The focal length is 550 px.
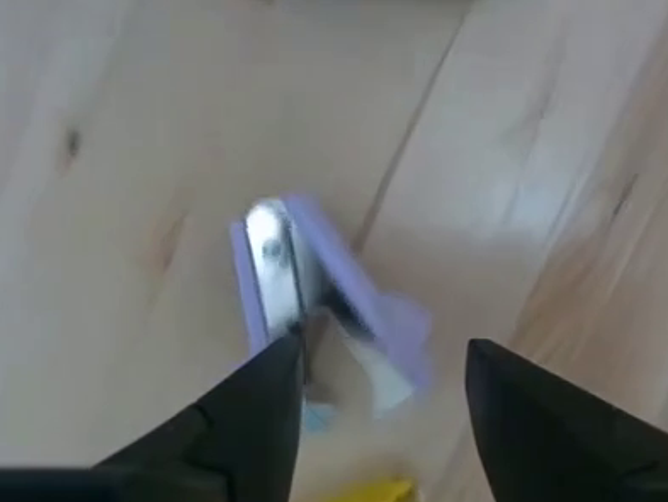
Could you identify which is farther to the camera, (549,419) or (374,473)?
(374,473)

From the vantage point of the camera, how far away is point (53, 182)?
0.141 m

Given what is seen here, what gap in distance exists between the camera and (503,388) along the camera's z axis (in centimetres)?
8.6

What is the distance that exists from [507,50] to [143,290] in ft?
0.356

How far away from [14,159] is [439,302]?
114 millimetres

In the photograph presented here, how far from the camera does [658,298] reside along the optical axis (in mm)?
137

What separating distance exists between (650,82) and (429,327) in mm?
80

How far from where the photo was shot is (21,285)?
0.144 metres

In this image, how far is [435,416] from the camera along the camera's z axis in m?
0.143

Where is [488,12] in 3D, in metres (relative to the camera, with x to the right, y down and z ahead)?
(0.037, -0.057, 0.133)

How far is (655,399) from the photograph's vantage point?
0.458 ft

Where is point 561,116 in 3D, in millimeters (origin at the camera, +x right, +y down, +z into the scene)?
(55, -33, 134)

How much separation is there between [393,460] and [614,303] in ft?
0.227

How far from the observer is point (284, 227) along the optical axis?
0.131 m

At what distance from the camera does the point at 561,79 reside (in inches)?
5.25

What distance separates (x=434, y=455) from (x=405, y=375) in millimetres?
24

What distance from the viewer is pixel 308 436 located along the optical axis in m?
0.145

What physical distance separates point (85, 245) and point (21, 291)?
0.022 meters

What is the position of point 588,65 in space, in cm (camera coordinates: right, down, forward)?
(6.1, -4.4, 13.3)

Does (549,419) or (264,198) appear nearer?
(549,419)

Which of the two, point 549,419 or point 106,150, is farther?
point 106,150
